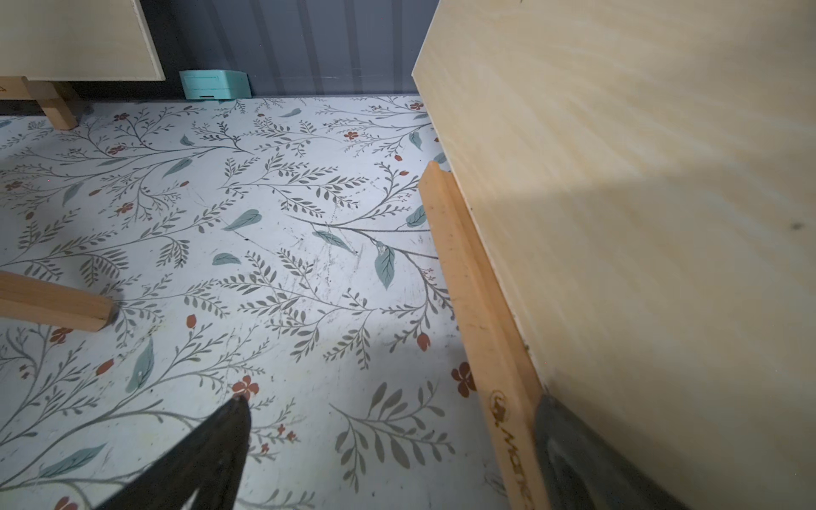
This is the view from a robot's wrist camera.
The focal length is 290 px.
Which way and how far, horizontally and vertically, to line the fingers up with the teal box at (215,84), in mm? 226 millimeters left / 101 millimeters up
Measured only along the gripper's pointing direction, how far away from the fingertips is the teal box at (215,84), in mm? roughly 338 millimeters
